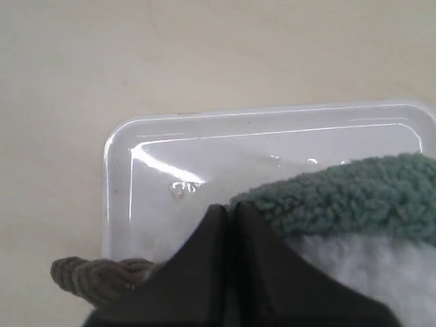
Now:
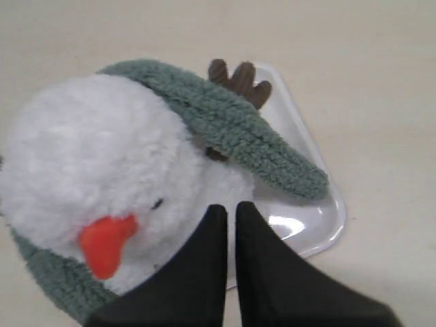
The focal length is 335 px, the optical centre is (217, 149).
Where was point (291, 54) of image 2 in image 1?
out of view
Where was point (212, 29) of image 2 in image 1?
[354, 29]
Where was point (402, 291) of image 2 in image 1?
out of view
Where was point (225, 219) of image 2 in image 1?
on the gripper
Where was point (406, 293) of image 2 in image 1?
out of view
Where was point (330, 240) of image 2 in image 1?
out of view
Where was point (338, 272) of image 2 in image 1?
out of view
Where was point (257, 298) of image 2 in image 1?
on the gripper
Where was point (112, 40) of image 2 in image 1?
out of view
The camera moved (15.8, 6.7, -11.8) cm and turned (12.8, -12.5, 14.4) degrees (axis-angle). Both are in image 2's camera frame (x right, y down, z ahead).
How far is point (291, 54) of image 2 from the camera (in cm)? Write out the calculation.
Match in image 1: out of view, so can't triangulate
Estimated depth ≈ 34.8 cm
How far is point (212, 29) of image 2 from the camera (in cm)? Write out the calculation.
Match in image 1: (354, 29)
Lens distortion: small
Corrected for the turn = (354, 29) rotated by (-12.8, 12.5, -14.4) degrees = (407, 59)
Shift in x = 407 - 212 = 195 px
Pixels from centre = 407 - 217 = 190 px
Depth = (focal length × move right - pixels from centre × move ahead) / shift = (335 × 15.8 - 190 × (-11.8)) / 195 = (5293 - (-2242)) / 195 = 7535 / 195 = 38.6 cm
